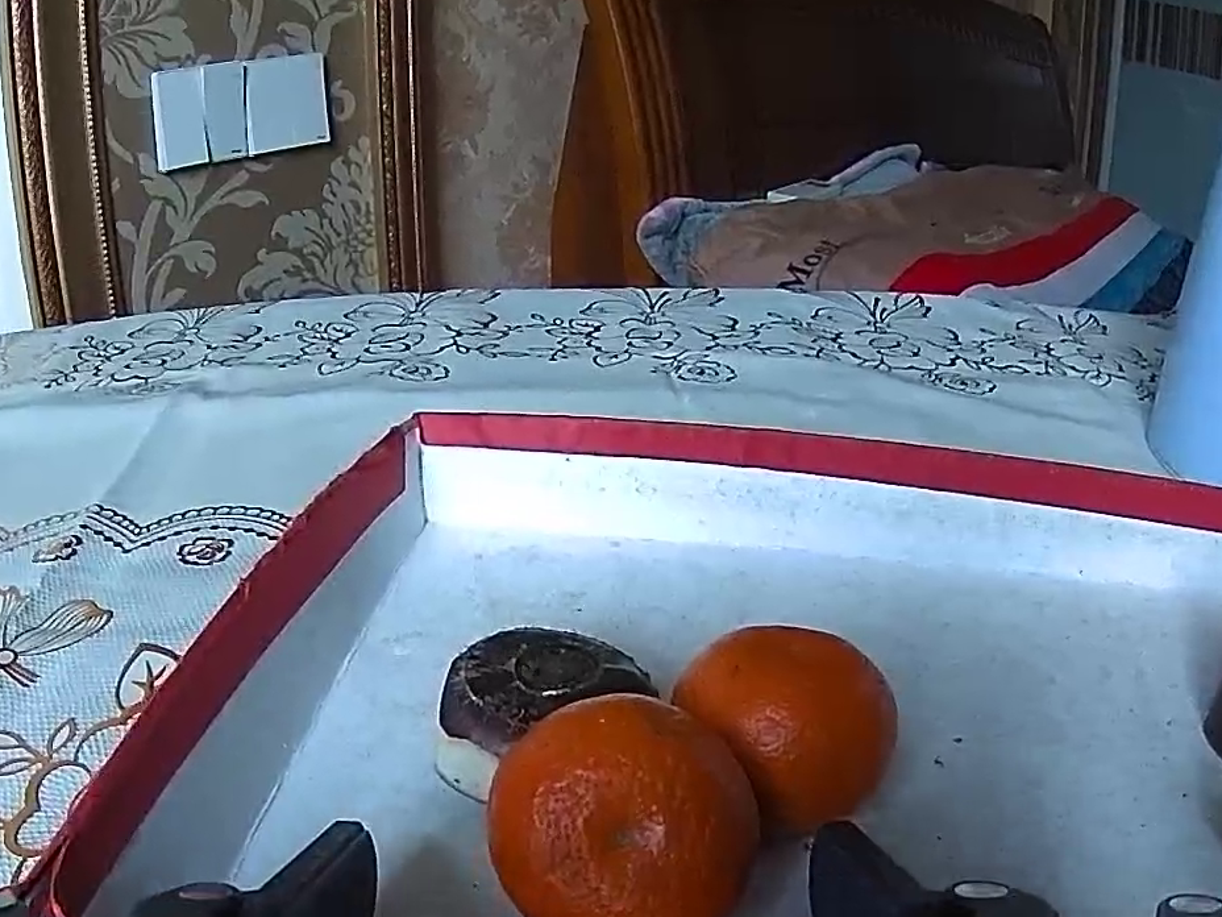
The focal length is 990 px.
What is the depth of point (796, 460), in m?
0.270
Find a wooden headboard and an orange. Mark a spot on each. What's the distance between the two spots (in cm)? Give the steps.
Wooden headboard: at (747, 57), depth ≈ 114.3 cm
Orange: at (622, 818), depth ≈ 14.7 cm
Difference across the image ≈ 77.4 cm
Depth difference = 114.3 - 14.7 = 99.6 cm
Total distance = sqrt(difference across the image^2 + depth difference^2) = sqrt(77.4^2 + 99.6^2) = 126.1 cm
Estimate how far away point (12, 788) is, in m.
0.192
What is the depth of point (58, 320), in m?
0.698
